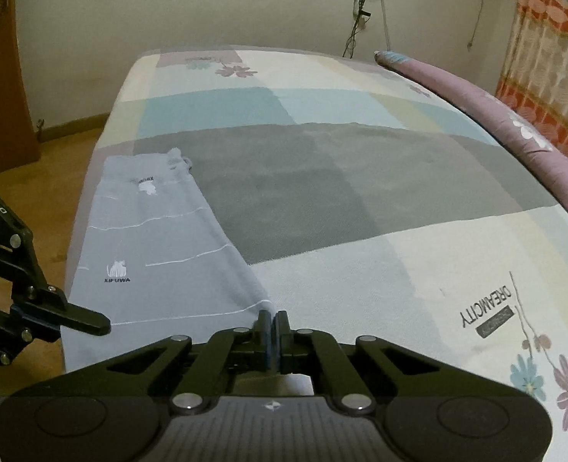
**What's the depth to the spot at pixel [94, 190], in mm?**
259 mm

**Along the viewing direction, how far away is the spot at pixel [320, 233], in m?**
0.251 m

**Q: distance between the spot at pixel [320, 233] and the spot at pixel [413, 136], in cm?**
34.2 cm

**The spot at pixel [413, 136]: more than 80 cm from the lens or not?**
No

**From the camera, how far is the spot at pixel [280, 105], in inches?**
18.0 in

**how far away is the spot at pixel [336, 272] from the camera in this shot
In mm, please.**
224 mm

